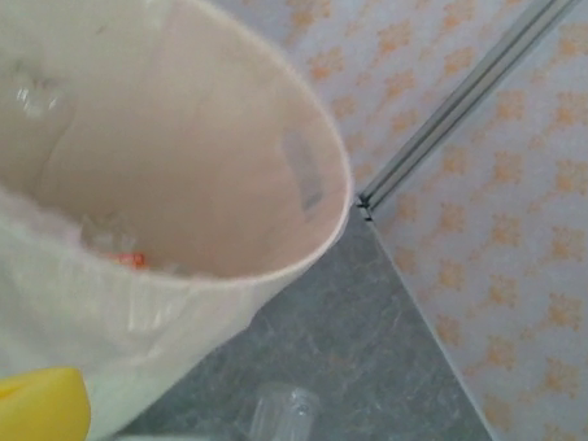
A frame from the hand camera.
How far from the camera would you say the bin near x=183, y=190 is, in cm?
46.9
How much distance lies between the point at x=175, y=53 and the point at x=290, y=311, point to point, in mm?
354
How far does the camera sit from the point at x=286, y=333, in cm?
62.1
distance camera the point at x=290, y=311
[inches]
25.4
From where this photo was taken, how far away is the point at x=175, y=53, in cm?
40.8
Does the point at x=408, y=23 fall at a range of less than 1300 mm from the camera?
yes
